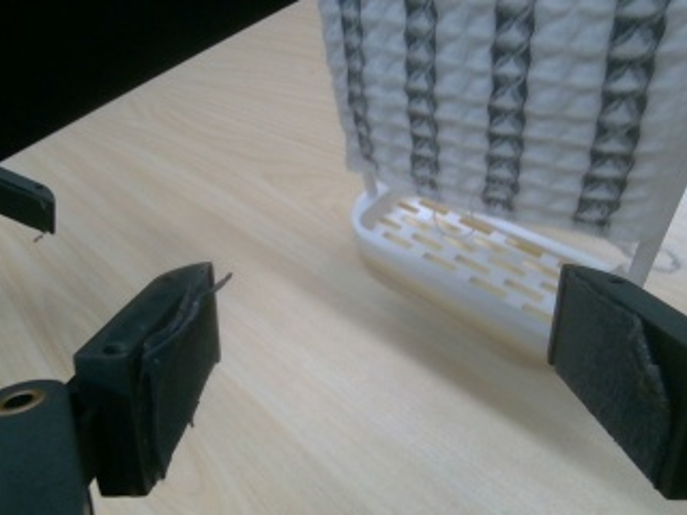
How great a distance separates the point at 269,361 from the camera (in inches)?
10.14

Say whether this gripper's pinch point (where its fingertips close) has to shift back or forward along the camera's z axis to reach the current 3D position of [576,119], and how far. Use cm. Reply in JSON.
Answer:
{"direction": "forward", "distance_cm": 3.8}

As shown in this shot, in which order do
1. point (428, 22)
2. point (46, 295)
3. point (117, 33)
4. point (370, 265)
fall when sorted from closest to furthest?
point (428, 22) < point (370, 265) < point (46, 295) < point (117, 33)

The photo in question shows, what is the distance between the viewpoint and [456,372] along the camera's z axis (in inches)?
9.21

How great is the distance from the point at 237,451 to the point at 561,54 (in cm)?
21.2

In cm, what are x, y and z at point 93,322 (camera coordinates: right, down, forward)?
(-16.2, 4.2, 29.9)

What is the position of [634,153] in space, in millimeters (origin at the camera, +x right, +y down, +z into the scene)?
(92, -33, 147)

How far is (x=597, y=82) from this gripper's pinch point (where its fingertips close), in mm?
94

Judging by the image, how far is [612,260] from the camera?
0.26 metres

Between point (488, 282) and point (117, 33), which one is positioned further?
point (117, 33)

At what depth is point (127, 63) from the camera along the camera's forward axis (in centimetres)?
108.2

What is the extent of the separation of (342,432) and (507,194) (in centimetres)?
13.2

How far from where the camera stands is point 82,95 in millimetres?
1042

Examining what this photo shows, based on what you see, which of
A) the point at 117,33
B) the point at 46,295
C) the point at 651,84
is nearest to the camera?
the point at 651,84

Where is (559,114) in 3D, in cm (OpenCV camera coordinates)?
(7.1, -4.7, 15.3)

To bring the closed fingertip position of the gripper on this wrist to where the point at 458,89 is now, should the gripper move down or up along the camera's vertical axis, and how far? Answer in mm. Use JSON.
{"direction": "up", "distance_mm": 67}

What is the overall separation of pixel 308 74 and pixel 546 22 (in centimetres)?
38.7

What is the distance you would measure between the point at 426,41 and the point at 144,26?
3.680 ft

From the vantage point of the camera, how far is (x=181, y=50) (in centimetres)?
115.7

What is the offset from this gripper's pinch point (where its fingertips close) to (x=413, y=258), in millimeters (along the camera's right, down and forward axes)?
(30, -6, 144)

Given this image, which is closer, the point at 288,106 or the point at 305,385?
the point at 305,385

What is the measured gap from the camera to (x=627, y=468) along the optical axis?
191 mm

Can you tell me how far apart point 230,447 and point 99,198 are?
0.898ft

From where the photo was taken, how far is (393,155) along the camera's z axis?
207mm

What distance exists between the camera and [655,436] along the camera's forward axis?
0.07 metres

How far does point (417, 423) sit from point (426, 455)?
0.050 feet

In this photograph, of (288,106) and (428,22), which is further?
(288,106)
